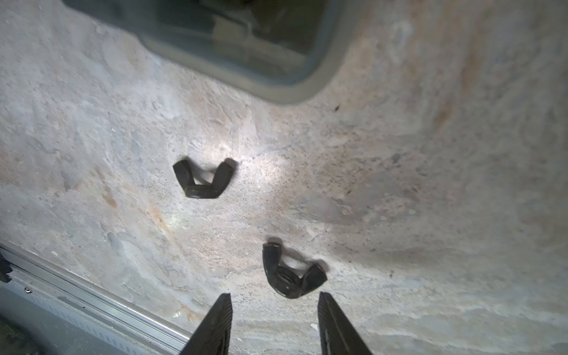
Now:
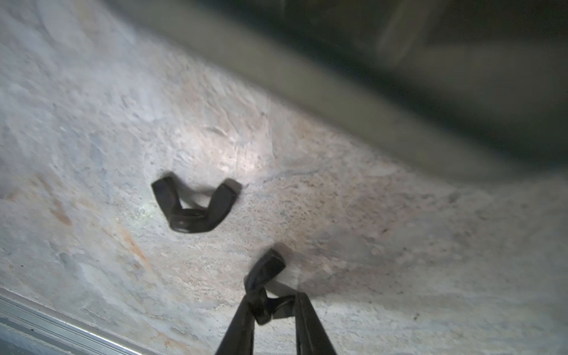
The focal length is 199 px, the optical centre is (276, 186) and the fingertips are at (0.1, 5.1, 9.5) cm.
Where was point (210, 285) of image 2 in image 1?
[220, 254]
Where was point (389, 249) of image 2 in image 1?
[355, 208]
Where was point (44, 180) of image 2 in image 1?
[99, 171]
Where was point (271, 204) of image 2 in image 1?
[259, 176]
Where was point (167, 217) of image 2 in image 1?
[184, 191]
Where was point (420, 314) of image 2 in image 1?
[394, 270]
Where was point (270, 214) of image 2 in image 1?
[260, 185]
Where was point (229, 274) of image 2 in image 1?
[234, 242]
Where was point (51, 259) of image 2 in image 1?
[101, 239]
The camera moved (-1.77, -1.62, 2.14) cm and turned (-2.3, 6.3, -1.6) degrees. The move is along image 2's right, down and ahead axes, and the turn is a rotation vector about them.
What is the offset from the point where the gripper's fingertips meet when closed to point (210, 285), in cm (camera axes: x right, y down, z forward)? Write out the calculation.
Same point in image 1: (220, 254)
Lens distortion: small
With the camera's turn undone = (220, 254) rotated by (2.3, -6.3, 1.6) degrees = (195, 246)
Parallax in y = 246 - 285 = -39 px
Pixels from centre = 246 - 186 = 60 px
Depth = (focal length * move down - pixels from centre * move ahead) / parallax = (199 * (-1.62) - 60 * 2.14) / (-39) = (-322.38 - 128.4) / (-39) = -450.78 / (-39) = 11.6 cm
Right of the camera ~ -3.8 cm
Down from the camera ~ 5.3 cm
Offset = (right, down, depth) - fingertips = (-3.8, 5.3, 11.6) - (0.1, 5.1, 9.5) = (-3.9, 0.2, 2.1) cm
If I closed now, would that point be between the fingertips? no
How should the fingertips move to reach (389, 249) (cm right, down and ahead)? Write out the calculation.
Same point in image 1: (355, 208)
Lens distortion: small
With the camera's turn undone = (355, 208) rotated by (2.3, -6.3, 1.6) degrees = (330, 201)
Parallax in x = 330 - 389 = -59 px
Pixels from centre = 330 - 276 = 54 px
Depth = (focal length * move right - pixels from centre * move ahead) / parallax = (199 * (-1.77) - 54 * 2.14) / (-59) = (-352.23 - 115.56) / (-59) = -467.79 / (-59) = 7.9 cm
Right of the camera ~ 4.5 cm
Down from the camera ~ 2.3 cm
Offset = (right, down, depth) - fingertips = (4.5, 2.3, 7.9) - (0.1, 5.1, 9.5) = (4.4, -2.8, -1.6) cm
If I closed now, would that point be between the fingertips? no
